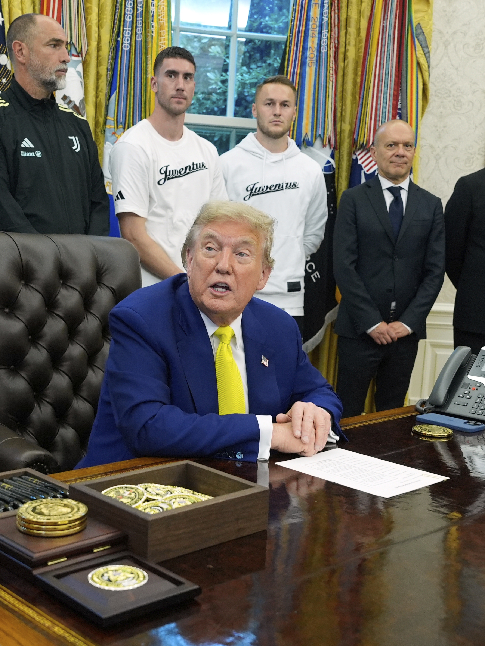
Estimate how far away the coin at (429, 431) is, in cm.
211.4
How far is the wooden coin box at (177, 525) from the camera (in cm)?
137.0
